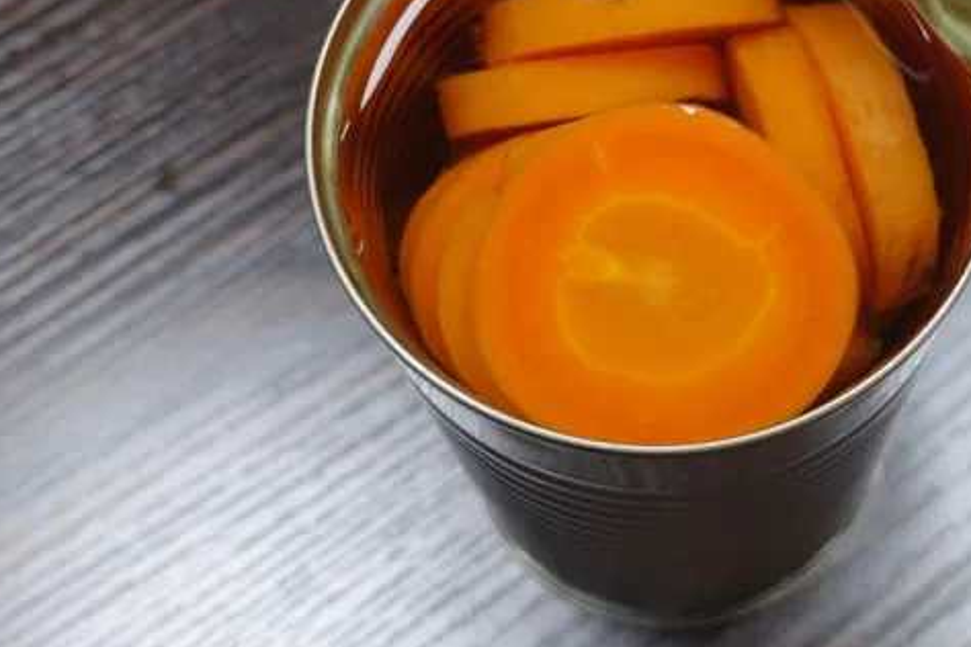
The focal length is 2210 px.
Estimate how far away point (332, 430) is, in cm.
31.5
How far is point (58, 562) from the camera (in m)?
0.305
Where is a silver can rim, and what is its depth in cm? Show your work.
Location: (447, 385)
Edges: (336, 21), (910, 371)
Span in the image = √((910 - 336)² + (371 - 21)²) = 672 px
Actual span ≈ 7.2 cm
Depth = focal length · actual span / span in the image = 2210 · 7.2 / 672 = 23.7 cm
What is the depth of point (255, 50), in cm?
35.0
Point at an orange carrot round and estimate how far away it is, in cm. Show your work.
Location: (662, 281)
Edges: (480, 271), (855, 289)
Span in the image = √((855 - 480)² + (289 - 271)²) = 375 px
Actual span ≈ 4.2 cm
Depth = focal length · actual span / span in the image = 2210 · 4.2 / 375 = 24.8 cm
